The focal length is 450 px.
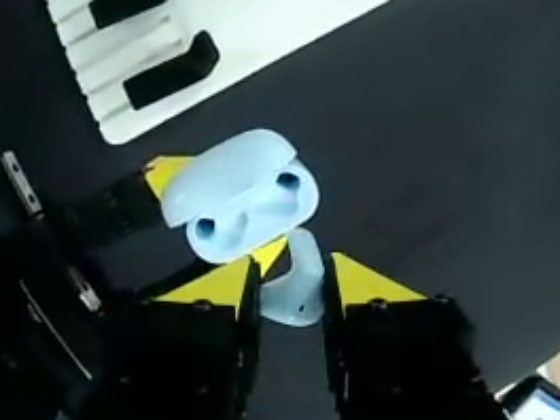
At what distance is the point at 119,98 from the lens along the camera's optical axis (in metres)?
0.282

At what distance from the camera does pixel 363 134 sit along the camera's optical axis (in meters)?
0.293

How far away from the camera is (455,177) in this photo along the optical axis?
30.0 cm

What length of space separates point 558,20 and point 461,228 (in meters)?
0.179

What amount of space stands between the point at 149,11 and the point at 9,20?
123 millimetres

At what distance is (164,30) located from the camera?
0.895ft

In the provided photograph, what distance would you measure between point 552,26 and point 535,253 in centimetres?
17.9

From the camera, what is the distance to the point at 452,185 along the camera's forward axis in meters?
0.301

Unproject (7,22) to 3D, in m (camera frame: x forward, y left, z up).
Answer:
(0.277, 0.214, 0.129)

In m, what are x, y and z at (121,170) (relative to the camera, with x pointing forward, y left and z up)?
(0.299, 0.109, 0.023)

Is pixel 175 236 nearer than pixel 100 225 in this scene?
No

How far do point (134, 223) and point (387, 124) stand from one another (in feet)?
0.617

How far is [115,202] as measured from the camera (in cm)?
16.6

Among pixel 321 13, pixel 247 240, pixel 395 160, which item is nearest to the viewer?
pixel 247 240

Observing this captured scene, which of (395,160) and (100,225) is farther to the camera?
(395,160)

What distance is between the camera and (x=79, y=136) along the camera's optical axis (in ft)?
0.966

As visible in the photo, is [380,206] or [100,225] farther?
[380,206]

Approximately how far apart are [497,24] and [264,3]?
6.70 inches

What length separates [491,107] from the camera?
0.950ft

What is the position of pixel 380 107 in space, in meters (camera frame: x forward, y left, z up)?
(0.289, -0.067, 0.068)

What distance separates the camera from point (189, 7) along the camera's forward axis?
0.885 feet

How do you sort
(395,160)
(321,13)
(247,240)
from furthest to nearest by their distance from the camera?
(395,160)
(321,13)
(247,240)

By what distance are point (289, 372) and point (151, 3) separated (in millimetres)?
280
